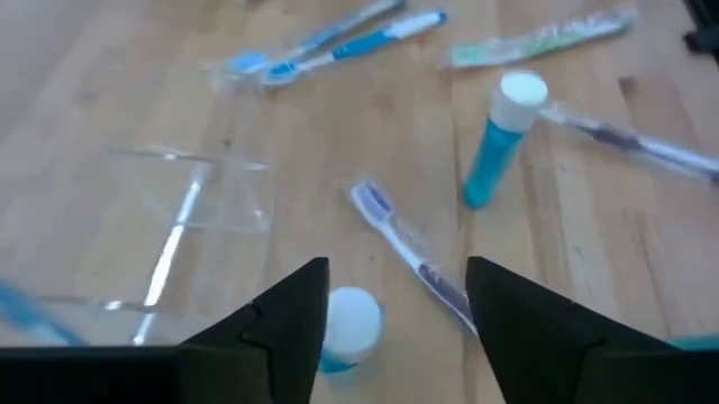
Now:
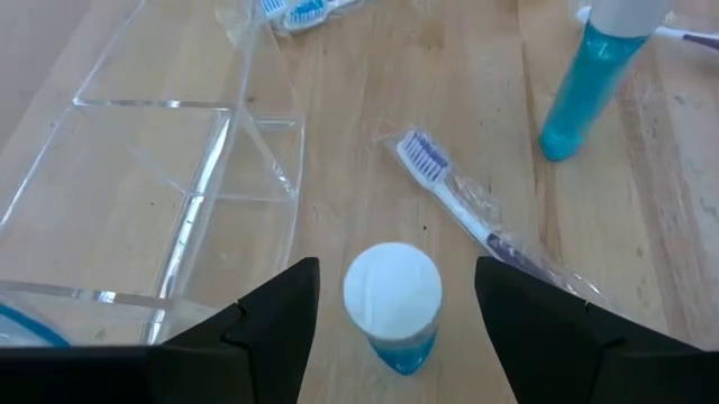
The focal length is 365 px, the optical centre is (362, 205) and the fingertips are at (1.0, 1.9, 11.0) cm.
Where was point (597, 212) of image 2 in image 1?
[502, 250]
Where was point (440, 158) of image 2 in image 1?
[385, 204]
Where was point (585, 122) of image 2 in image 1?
[494, 182]
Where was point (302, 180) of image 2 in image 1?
[273, 215]
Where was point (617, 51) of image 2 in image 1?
[507, 138]
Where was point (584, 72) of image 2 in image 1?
[488, 149]
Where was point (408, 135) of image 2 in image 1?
[361, 183]
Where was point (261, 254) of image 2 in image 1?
[234, 275]
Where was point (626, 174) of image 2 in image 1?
[524, 221]
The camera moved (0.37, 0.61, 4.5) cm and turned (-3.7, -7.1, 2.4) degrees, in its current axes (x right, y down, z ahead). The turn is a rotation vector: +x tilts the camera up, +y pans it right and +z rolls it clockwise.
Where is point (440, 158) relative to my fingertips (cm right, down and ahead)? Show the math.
In image 1: (385, 204)
Lens distortion: small
With the camera's turn undone = (385, 204) rotated by (3.7, 7.1, -2.4) degrees = (431, 178)
Parallax in y = 178 - 158 = 20 px
Pixels from centre = 178 - 205 = -27 px
Depth = (focal length * move down - pixels from centre * move ahead) / parallax = (365 * 0.61 - (-27) * 4.5) / 20 = (222.65 - (-121.5)) / 20 = 344.15 / 20 = 17.2 cm
Right of the camera = (x - centre x) * depth / focal length = (440 - 362) * 17.2 / 365 = 3.7 cm
Down from the camera = (y - centre y) * depth / focal length = (158 - 205) * 17.2 / 365 = -2.2 cm
From the fingertips = (right, down, depth) - fingertips = (3.7, -2.2, 17.2) - (1.0, 1.9, 11.0) = (2.7, -4.1, 6.2) cm
If I closed now, would that point be between the fingertips? no
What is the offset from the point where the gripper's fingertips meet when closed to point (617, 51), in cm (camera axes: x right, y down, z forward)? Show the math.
In image 1: (507, 138)
Lens distortion: small
With the camera's turn undone = (507, 138) rotated by (3.7, 7.1, -2.4) degrees = (561, 101)
Parallax in x = 561 - 617 = -56 px
Pixels from centre = 561 - 362 = 199 px
Depth = (focal length * move right - pixels from centre * move ahead) / parallax = (365 * 0.37 - 199 * 4.5) / (-56) = (135.05 - 895.5) / (-56) = -760.45 / (-56) = 13.6 cm
Right of the camera = (x - centre x) * depth / focal length = (617 - 362) * 13.6 / 365 = 9.5 cm
Down from the camera = (y - centre y) * depth / focal length = (51 - 205) * 13.6 / 365 = -5.7 cm
From the fingertips = (right, down, depth) - fingertips = (9.5, -5.7, 13.6) - (1.0, 1.9, 11.0) = (8.5, -7.6, 2.6) cm
If I closed now, would that point be between the fingertips? no
